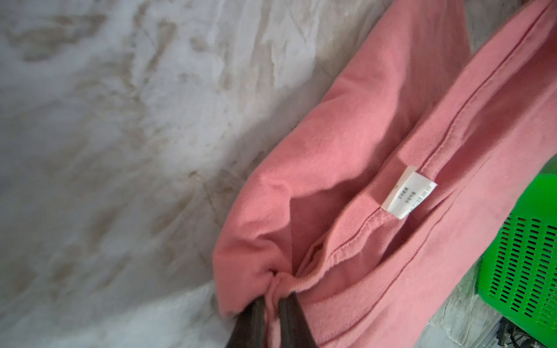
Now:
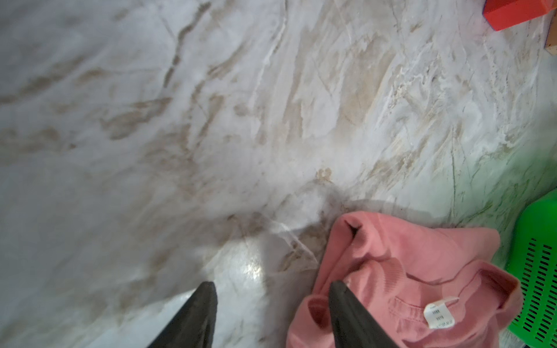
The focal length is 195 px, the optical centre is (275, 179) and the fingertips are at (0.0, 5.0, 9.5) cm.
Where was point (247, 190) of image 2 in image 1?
[211, 143]
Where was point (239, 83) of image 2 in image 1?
[195, 10]
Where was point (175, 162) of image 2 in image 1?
[117, 100]
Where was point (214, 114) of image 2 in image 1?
[164, 45]
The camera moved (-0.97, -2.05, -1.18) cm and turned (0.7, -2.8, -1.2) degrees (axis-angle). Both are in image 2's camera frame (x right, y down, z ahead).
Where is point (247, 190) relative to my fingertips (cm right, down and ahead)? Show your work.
In image 1: (211, 143)
Lens distortion: small
Corrected for the turn = (211, 143) rotated by (-0.7, 2.8, 1.2) degrees = (222, 145)
Parallax in y = 145 - 190 = -45 px
Pixels from centre = 145 - 179 = -34 px
Depth = (focal length * move down - pixels from centre * move ahead) / parallax = (195 * (-2.05) - (-34) * (-1.18)) / (-45) = (-399.75 - 40.12) / (-45) = -439.87 / (-45) = 9.8 cm
Right of the camera = (x - centre x) * depth / focal length = (247 - 275) * 9.8 / 195 = -1.4 cm
Down from the camera = (y - centre y) * depth / focal length = (190 - 179) * 9.8 / 195 = 0.6 cm
From the fingertips = (right, down, depth) - fingertips = (-1.4, 0.6, 9.8) - (0.0, 5.0, 9.5) = (-1.4, -4.4, 0.3) cm
Would closing now pinch that exact spot? no
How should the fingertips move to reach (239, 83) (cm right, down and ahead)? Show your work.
In image 1: (195, 10)
Lens distortion: small
Corrected for the turn = (195, 10) rotated by (-0.7, 2.8, 1.2) degrees = (210, 16)
Parallax in y = 16 - 83 = -67 px
Pixels from centre = 16 - 179 = -163 px
Depth = (focal length * move down - pixels from centre * move ahead) / parallax = (195 * (-2.05) - (-163) * (-1.18)) / (-67) = (-399.75 - 192.34) / (-67) = -592.09 / (-67) = 8.8 cm
Right of the camera ~ -1.6 cm
Down from the camera ~ -4.1 cm
From the fingertips = (right, down, depth) - fingertips = (-1.6, -4.1, 8.8) - (0.0, 5.0, 9.5) = (-1.6, -9.1, -0.7) cm
Would closing now pinch that exact spot? no
